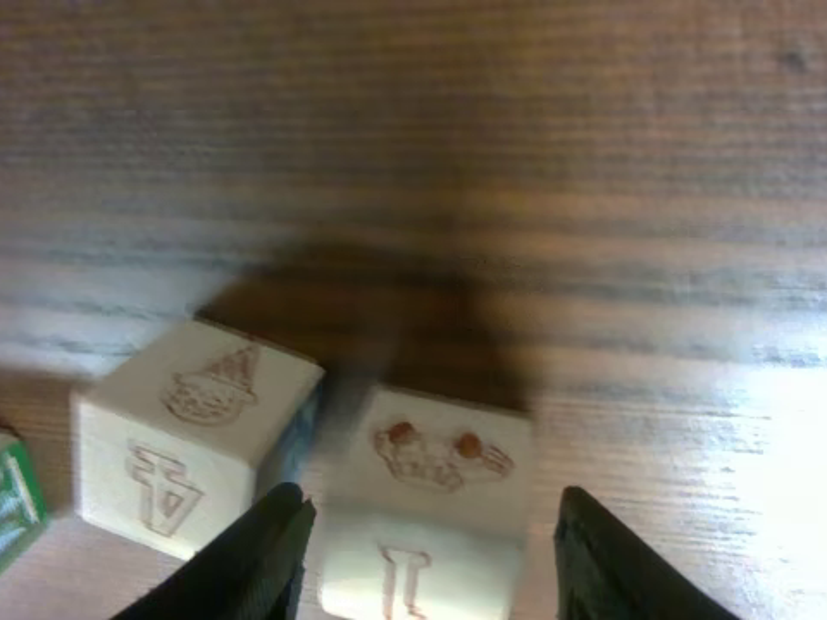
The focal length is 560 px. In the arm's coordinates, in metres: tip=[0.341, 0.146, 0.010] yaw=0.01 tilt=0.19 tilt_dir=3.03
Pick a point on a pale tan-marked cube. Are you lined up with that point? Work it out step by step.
Pale tan-marked cube: at (426, 510)
Where the gripper would land: (426, 513)
Offset right in the picture ~ 0.002 m
Offset up in the picture ~ 0.010 m
Picture right, in the arm's axes = (cos(yaw), sin(yaw)) = (cos(0.01), sin(0.01)) = (1.000, 0.010)
Picture up, in the arm's axes = (-sin(yaw), cos(yaw)) = (-0.010, 1.000)
Move = offset right * picture right + offset up * picture up = 0.002 * (1.000, 0.010) + 0.010 * (-0.010, 1.000) = (0.002, 0.010) m
Target = tip + move = (0.341, 0.146) + (0.002, 0.010) = (0.343, 0.156) m
Length of the move = sqrt(0.002**2 + 0.010**2) = 0.010 m
Lined up (within 0.02 m)? 0.010 < 0.02, so yes
